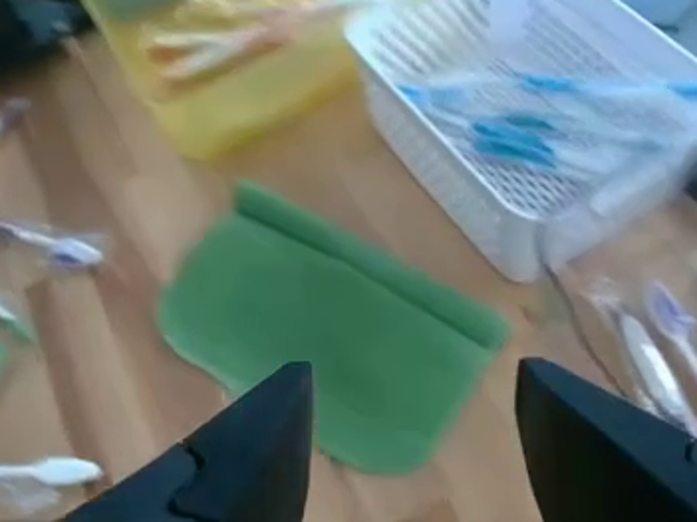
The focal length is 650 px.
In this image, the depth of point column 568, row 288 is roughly thirty-eight centimetres.
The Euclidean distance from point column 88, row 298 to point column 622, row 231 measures thirty-four centimetres.
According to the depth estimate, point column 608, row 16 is thirty-eight centimetres from the camera.
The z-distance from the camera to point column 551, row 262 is thirty-seven centimetres.
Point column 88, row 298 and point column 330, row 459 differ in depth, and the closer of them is point column 330, row 459.
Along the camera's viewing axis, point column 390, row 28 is forty-two centimetres out.
